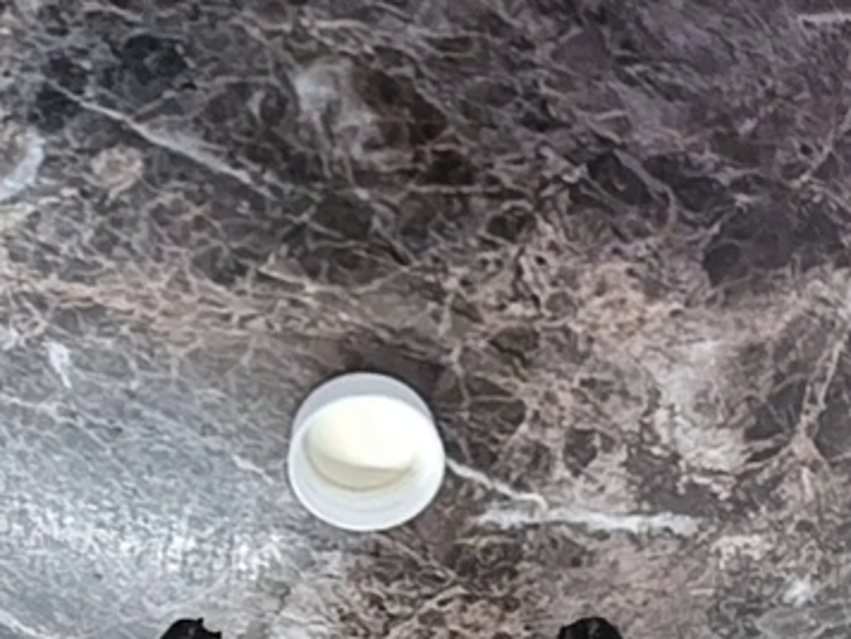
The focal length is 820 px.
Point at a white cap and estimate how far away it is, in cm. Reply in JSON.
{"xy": [369, 455], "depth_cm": 13.8}
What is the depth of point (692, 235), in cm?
14.1
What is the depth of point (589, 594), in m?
0.157
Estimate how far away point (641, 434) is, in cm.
14.9
